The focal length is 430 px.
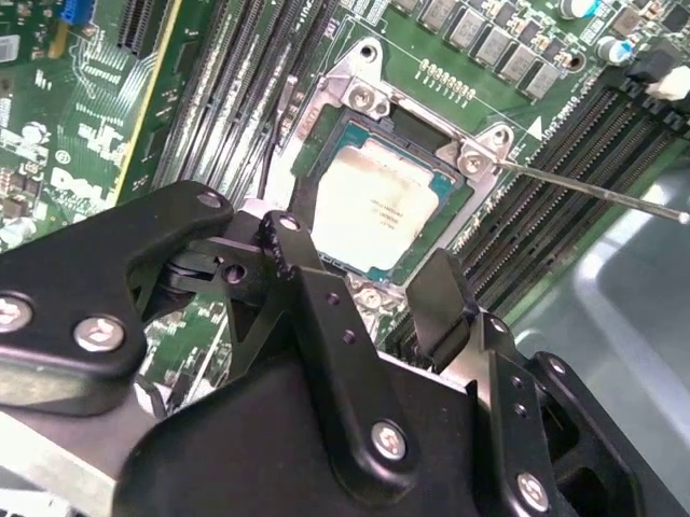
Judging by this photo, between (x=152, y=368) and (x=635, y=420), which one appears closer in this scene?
(x=635, y=420)

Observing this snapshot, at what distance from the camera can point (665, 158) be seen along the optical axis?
0.517 feet

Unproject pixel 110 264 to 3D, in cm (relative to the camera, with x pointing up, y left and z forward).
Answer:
(-0.2, 4.0, 7.4)

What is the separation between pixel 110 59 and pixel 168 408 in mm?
157

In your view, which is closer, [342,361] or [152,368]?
[342,361]

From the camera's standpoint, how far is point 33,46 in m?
0.12

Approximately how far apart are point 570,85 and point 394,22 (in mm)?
65

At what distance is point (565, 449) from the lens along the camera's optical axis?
100 millimetres

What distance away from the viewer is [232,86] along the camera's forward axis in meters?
0.15

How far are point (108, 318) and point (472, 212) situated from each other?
140mm

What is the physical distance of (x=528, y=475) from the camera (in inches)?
2.79

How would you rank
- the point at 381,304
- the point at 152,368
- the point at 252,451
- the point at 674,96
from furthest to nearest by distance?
the point at 152,368
the point at 381,304
the point at 674,96
the point at 252,451

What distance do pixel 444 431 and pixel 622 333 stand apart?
0.11m

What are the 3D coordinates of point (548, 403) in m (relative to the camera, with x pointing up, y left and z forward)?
(-0.037, -0.051, 0.106)

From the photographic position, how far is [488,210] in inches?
6.72

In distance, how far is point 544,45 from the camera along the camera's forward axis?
140 mm

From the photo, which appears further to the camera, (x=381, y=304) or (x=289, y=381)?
(x=381, y=304)

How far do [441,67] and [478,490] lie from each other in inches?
5.02

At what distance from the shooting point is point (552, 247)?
6.95 inches

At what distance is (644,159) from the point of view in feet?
0.51

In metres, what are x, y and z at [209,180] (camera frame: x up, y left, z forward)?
(0.029, 0.051, 0.164)

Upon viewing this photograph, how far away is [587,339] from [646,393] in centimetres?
3.1

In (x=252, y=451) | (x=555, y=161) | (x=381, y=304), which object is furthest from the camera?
(x=381, y=304)
